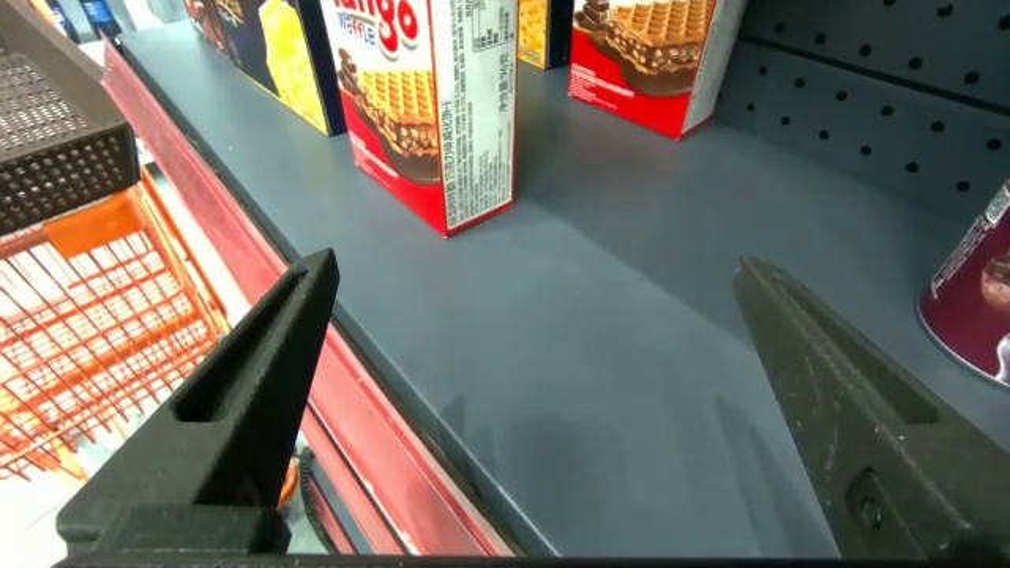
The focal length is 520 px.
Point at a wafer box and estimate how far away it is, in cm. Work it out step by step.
Pixel: (650, 44)
Edges: (572, 69), (723, 69)
Size in pixels = 723 - 572 = 151 px
Physical size ~ 10.0 cm
Depth = focal length * physical size / size in pixels = 520 * 10.0 / 151 = 34.4 cm
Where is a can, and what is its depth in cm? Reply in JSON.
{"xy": [966, 298], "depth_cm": 21.8}
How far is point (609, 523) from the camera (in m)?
0.173
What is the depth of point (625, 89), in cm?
34.5
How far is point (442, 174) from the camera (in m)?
0.237
